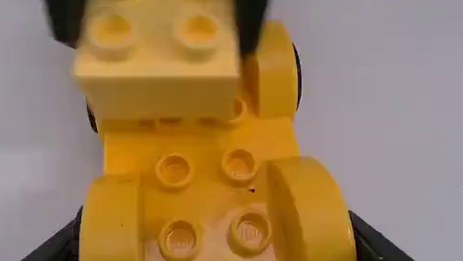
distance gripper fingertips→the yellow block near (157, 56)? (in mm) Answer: Approximately 50 millimeters
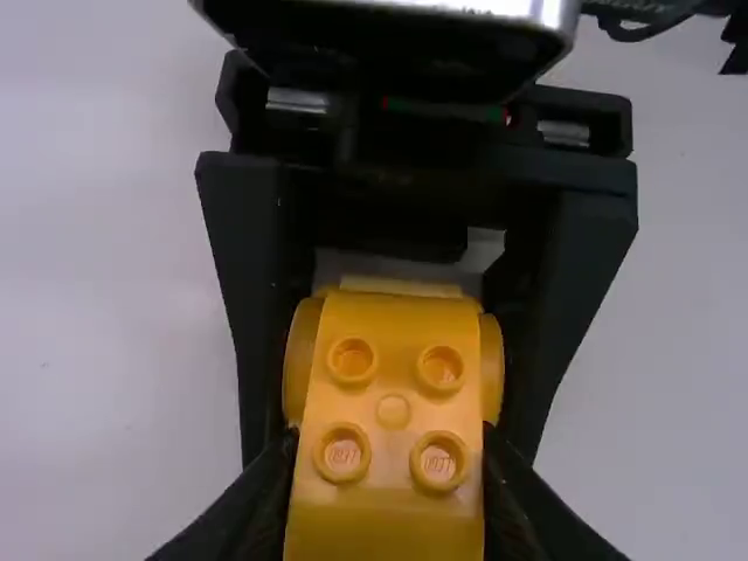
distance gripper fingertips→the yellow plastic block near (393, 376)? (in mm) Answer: Approximately 19 millimeters
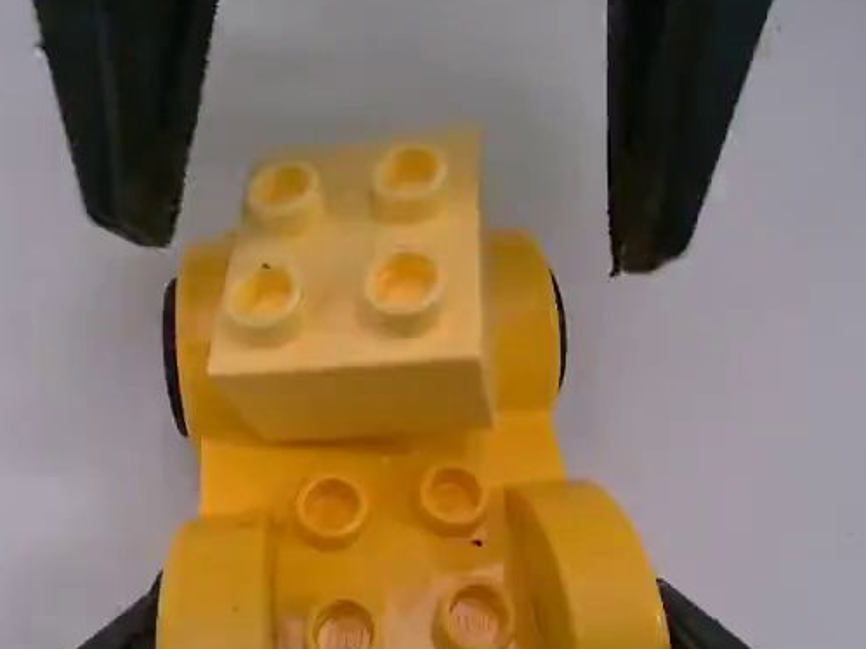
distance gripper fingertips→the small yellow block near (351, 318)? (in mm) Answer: Approximately 45 millimeters
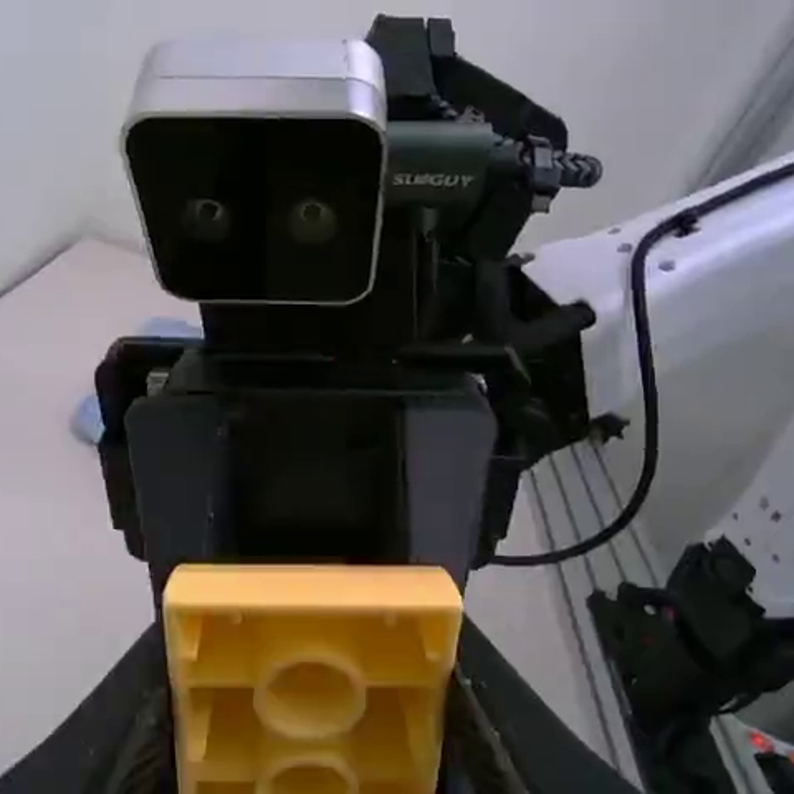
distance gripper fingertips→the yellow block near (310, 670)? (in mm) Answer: Approximately 24 millimeters
